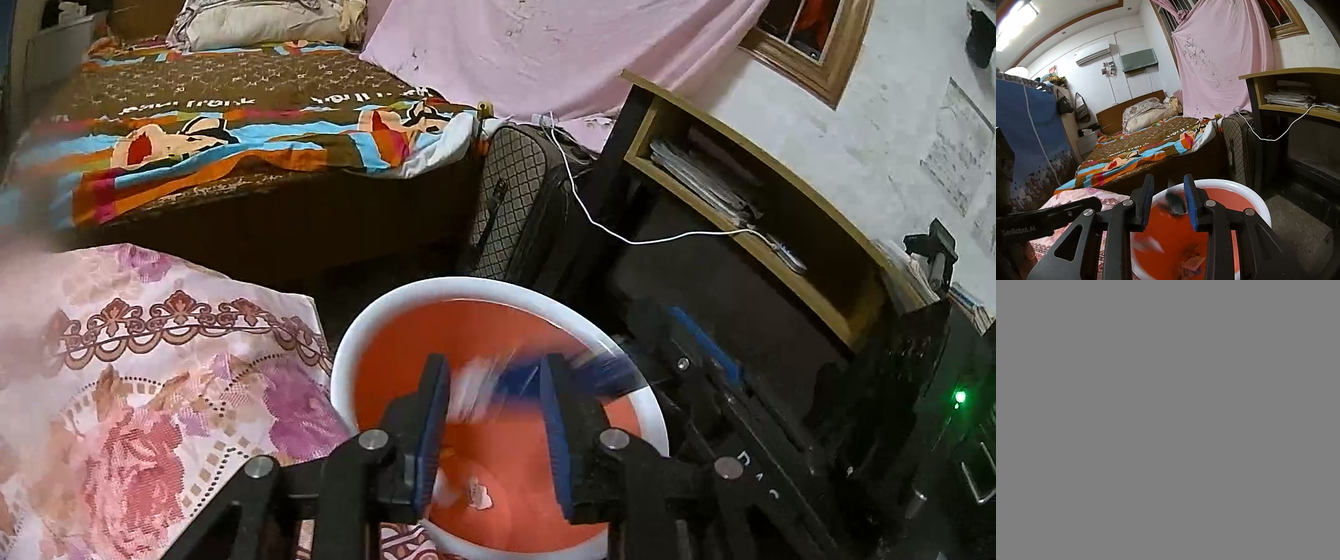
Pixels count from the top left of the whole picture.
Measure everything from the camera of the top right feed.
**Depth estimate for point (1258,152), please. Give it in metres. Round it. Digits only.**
0.5

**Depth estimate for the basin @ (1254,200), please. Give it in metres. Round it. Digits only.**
0.2

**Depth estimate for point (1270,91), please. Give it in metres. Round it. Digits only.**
0.4

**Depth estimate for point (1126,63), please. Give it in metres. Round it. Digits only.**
2.2

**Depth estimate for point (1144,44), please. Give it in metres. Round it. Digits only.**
2.3

